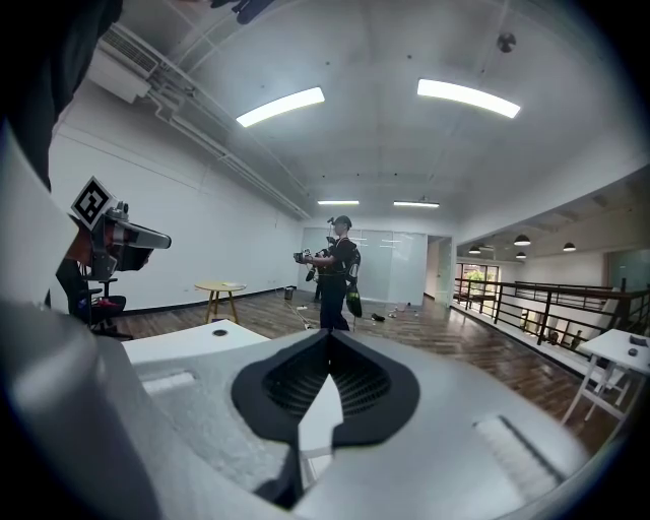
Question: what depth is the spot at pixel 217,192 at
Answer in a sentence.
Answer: I'd estimate 2.36 m.

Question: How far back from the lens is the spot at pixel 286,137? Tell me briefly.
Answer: Estimated at 2.58 m.

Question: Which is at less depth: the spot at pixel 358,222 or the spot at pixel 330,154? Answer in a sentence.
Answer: The spot at pixel 330,154 is the nearer one.

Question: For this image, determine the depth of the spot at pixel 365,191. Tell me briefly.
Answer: Somewhere near 4.43 m.

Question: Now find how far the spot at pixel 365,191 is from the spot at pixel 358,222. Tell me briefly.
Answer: Roughly 1.00 m.

